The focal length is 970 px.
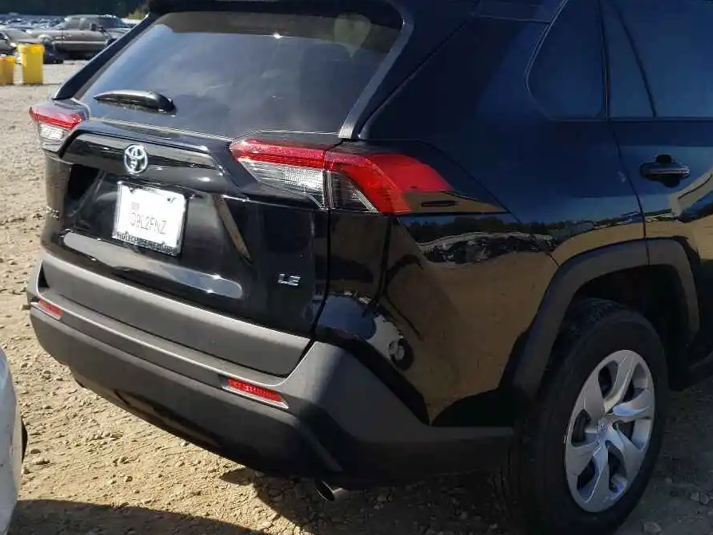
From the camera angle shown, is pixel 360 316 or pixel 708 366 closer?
pixel 360 316

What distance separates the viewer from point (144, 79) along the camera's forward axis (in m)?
3.14

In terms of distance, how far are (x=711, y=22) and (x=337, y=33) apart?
5.81ft

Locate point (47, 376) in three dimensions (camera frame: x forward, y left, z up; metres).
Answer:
(4.58, 1.44, -0.51)

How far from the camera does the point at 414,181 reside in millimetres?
2485

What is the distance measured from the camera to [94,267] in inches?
123

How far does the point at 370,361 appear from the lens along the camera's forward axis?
2.51 meters

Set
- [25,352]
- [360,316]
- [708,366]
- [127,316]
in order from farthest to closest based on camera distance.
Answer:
[25,352] > [708,366] > [127,316] > [360,316]

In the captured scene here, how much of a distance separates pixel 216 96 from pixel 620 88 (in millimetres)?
1349

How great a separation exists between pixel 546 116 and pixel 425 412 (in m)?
0.97

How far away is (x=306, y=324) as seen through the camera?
8.28 feet

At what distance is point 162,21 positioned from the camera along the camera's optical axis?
10.9 ft

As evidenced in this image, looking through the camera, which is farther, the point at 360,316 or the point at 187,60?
the point at 187,60

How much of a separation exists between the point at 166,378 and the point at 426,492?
4.05ft

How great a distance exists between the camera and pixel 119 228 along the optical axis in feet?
9.89

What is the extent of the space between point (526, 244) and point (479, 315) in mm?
259

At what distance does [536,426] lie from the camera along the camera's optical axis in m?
2.90

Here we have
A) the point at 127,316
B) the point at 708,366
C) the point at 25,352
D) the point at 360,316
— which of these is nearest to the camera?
the point at 360,316

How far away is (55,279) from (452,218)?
57.9 inches

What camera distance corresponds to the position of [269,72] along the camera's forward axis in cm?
279

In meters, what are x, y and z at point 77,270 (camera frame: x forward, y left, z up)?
(3.19, 0.91, -0.01)

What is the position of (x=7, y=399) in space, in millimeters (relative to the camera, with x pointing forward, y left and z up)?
(2446, 867, -327)
